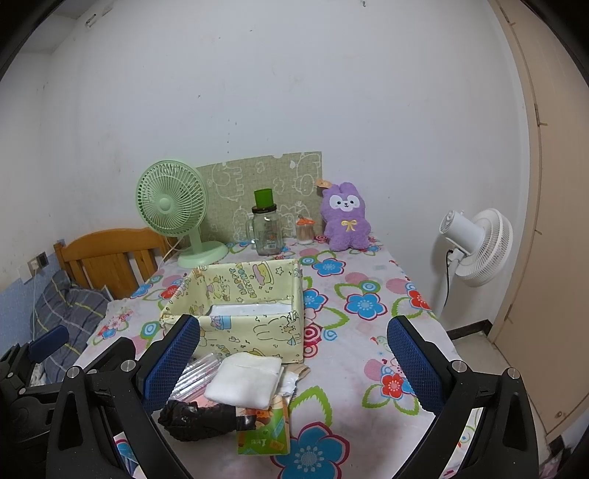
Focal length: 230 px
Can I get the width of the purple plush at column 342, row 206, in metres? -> 0.120 m.
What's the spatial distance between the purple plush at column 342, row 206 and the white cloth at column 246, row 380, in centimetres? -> 53.2 cm.
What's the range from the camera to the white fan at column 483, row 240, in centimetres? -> 54.8 cm.
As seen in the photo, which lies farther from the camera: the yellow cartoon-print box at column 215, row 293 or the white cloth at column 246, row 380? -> The yellow cartoon-print box.
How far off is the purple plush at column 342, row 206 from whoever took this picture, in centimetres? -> 63.1 cm.
